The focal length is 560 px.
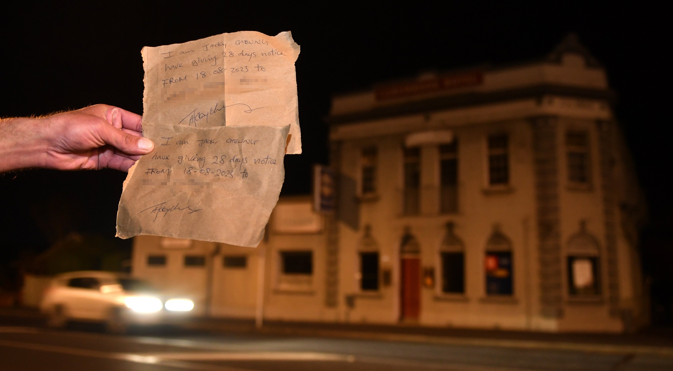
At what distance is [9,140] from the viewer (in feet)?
6.86

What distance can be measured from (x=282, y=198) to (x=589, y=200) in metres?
11.9

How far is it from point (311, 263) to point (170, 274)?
24.6 ft

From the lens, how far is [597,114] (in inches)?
745

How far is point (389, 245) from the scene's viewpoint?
21.2m

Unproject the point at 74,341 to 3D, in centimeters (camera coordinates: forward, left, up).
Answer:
(1387, 645, -385)

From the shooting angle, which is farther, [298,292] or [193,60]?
[298,292]

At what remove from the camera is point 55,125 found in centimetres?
210

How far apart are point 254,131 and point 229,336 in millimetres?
15855

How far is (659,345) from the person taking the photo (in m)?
14.4

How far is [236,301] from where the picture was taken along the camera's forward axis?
23.9m

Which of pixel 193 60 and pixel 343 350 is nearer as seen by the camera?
pixel 193 60

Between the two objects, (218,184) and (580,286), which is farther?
(580,286)

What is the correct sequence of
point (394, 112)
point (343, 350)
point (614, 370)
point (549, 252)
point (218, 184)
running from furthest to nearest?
point (394, 112) > point (549, 252) > point (343, 350) > point (614, 370) > point (218, 184)

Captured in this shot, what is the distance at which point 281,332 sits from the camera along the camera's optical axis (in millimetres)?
18484

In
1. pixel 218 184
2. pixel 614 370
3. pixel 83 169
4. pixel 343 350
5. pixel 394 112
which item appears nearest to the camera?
pixel 218 184

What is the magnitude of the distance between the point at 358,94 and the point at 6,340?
1483 cm

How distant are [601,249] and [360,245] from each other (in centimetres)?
852

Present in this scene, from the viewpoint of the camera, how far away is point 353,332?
17.6 metres

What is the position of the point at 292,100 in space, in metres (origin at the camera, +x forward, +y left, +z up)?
(1.83, 0.14, 0.28)

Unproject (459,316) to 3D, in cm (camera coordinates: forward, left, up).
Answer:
(1945, -424, -454)

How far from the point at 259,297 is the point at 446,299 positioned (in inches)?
258

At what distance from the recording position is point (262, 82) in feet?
6.12
